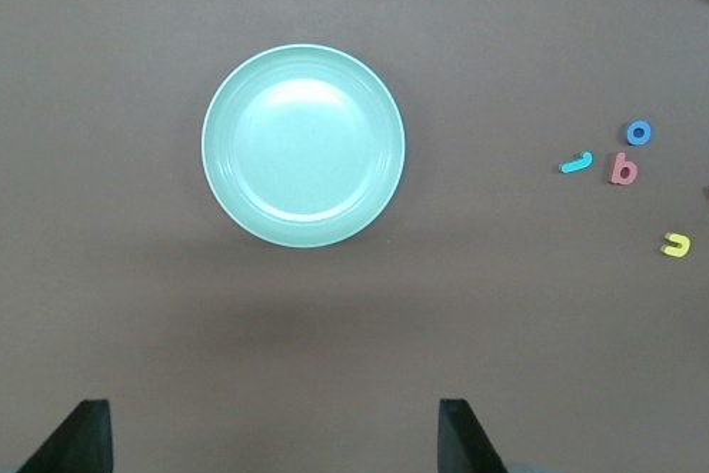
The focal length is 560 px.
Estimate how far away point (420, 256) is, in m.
0.583
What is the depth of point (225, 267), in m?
0.582
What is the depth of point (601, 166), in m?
0.570
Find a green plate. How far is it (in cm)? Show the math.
Pixel: (302, 127)
Edges: (202, 145), (403, 145)
Apparent span = 403 - 202 = 201 px
Actual span ≈ 19.6 cm
Depth = focal length * actual span / apparent span = 560 * 19.6 / 201 = 54.6 cm
